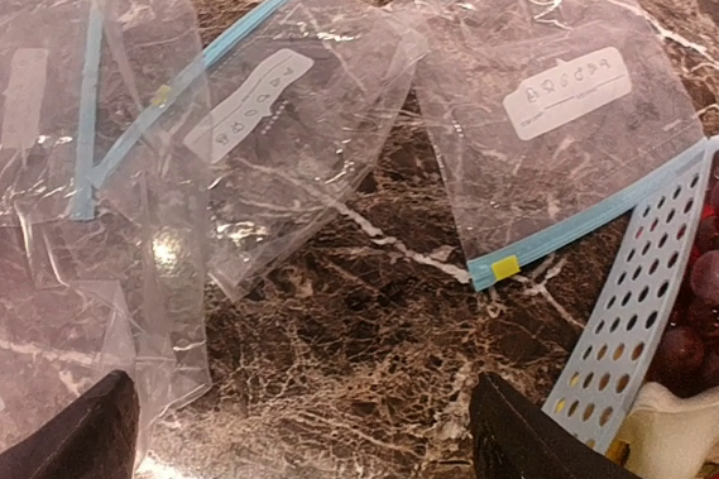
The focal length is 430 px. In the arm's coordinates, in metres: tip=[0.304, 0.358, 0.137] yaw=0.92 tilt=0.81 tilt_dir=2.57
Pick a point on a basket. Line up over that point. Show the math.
Basket: at (590, 398)
Where the gripper would land: (325, 367)
Error right in the picture ≈ 0.120 m
Error up in the picture ≈ -0.023 m
Picture right, in the arm's axes = (cos(yaw), sin(yaw)) = (cos(0.92), sin(0.92)) = (0.606, 0.796)
Picture up, in the arm's axes = (-sin(yaw), cos(yaw)) = (-0.796, 0.606)
Move = error right * picture right + error up * picture up = 0.120 * (0.606, 0.796) + (-0.023) * (-0.796, 0.606) = (0.091, 0.082) m
Goal = tip + move = (0.304, 0.358) + (0.091, 0.082) = (0.395, 0.440) m
Length of the move = sqrt(0.091^2 + 0.082^2) = 0.122 m
Lined up to begin with (within 0.02 m)? 0.122 >= 0.02, so no
